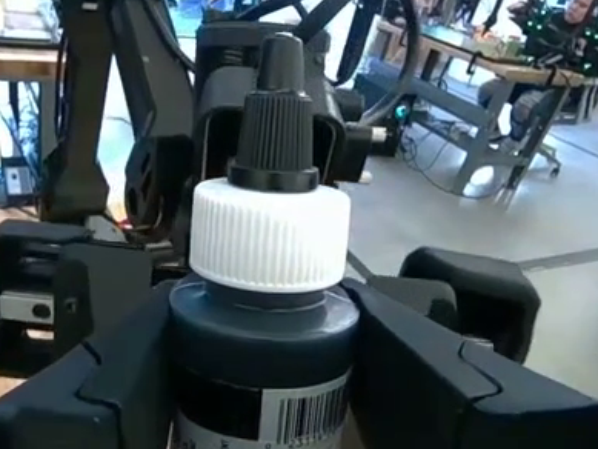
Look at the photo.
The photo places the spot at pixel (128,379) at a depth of 6 centimeters.
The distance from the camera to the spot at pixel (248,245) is 8 centimeters.
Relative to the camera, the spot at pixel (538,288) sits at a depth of 273 centimeters.
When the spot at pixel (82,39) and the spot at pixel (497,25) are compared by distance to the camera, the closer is the spot at pixel (82,39).
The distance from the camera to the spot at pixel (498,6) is 373 centimeters.
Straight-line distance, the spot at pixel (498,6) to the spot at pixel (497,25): 12 centimeters.
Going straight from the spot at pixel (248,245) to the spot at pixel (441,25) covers 429 centimeters.
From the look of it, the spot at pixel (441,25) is 395 centimeters from the camera.
